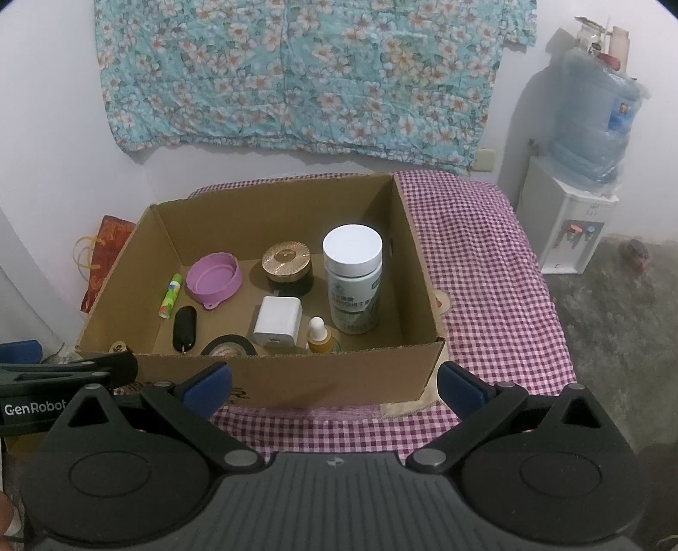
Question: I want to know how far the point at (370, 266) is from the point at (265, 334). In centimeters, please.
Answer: about 12.6 centimeters

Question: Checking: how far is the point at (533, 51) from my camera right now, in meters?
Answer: about 0.650 meters

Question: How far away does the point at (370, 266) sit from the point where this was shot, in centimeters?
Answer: about 26.0 centimeters

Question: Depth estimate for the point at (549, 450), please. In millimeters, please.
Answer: about 49 millimeters

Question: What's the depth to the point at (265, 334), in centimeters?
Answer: about 30.7 centimeters

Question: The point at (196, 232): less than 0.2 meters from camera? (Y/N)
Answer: N

